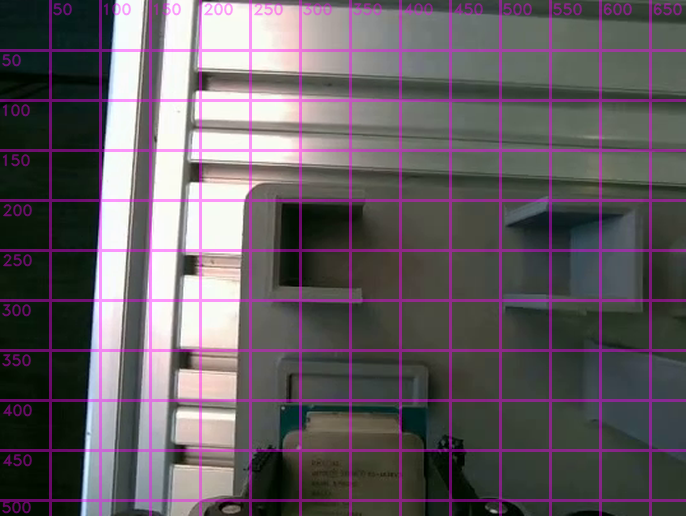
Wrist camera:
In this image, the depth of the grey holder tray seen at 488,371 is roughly 20.7 centimeters.
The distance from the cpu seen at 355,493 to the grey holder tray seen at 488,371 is 8.5 centimeters.
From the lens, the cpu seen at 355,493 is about 14.8 centimeters away.
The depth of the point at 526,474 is 20.6 centimeters.
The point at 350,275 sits 20.8 centimeters from the camera.
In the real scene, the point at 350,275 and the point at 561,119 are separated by 11.4 centimeters, point to point.
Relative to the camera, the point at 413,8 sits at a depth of 22.4 centimeters.
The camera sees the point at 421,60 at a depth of 21.9 centimeters.
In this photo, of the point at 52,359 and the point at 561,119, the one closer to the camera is the point at 561,119.
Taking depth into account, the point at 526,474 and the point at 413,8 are 20.3 centimeters apart.
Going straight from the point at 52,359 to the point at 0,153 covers 45.9 centimeters.
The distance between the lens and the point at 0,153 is 104.8 centimeters.
